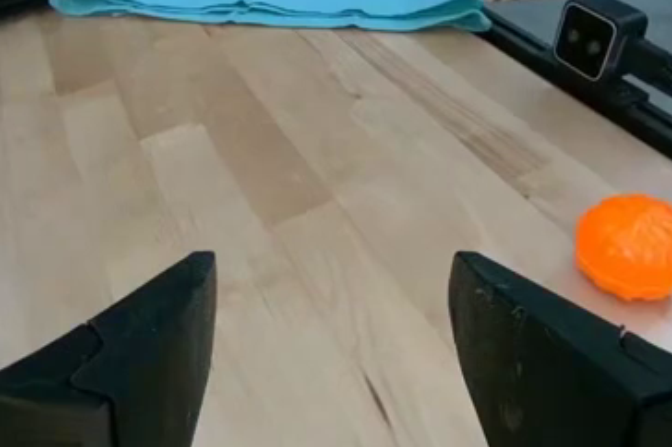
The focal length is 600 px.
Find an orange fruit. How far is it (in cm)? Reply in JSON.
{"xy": [636, 235], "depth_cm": 27.4}
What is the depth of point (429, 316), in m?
0.297
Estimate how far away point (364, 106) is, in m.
0.432
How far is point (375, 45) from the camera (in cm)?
49.1
